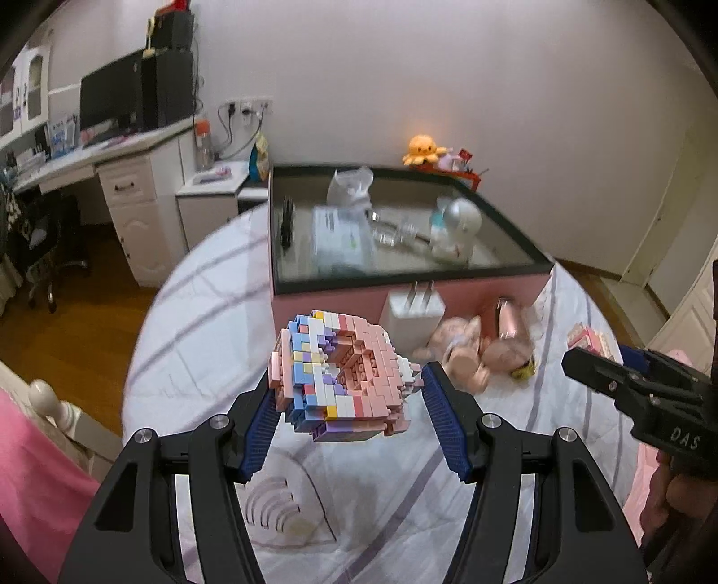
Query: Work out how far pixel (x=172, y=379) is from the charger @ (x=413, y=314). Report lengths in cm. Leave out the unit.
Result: 17
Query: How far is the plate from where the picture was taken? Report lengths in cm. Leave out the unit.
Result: not in view
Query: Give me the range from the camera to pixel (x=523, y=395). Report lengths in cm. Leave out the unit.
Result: 19
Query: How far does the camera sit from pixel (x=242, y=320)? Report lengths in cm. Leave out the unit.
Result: 21
